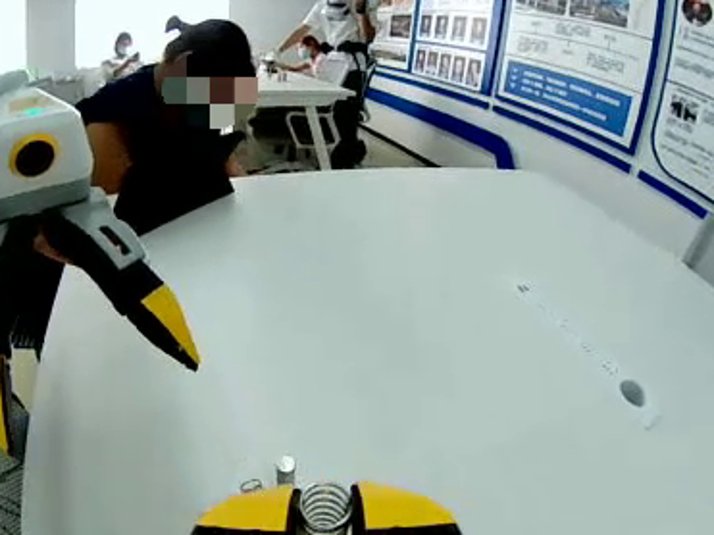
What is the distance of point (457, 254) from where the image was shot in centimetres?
59.1

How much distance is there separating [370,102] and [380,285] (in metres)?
4.24

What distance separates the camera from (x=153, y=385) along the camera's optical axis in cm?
31.9

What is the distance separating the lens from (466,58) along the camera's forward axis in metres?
2.82

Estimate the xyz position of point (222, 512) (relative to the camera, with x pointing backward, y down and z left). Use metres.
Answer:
(-0.078, 0.057, 0.031)

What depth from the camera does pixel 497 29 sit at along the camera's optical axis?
8.015 ft

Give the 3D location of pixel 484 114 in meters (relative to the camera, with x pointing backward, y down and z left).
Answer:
(-2.809, -1.155, -0.962)

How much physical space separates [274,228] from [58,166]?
429mm

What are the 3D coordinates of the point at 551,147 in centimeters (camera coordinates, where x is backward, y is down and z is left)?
(-231.2, -77.8, -124.3)

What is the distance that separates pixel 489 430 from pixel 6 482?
427 millimetres

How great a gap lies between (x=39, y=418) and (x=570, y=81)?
268.9 cm

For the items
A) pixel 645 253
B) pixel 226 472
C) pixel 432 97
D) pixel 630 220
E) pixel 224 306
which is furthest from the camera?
pixel 432 97

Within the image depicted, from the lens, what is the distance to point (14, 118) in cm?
13.6

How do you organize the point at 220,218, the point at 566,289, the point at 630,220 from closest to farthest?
the point at 566,289, the point at 220,218, the point at 630,220

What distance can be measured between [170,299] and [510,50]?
292.6 cm

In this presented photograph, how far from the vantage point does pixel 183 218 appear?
604mm

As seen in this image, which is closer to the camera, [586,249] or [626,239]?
[586,249]

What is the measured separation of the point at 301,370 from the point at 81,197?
24.1 cm

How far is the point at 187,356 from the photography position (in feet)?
0.65

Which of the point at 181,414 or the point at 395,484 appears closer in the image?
the point at 395,484

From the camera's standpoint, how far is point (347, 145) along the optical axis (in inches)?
102.98

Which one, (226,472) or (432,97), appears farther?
(432,97)

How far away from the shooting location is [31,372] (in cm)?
117.0
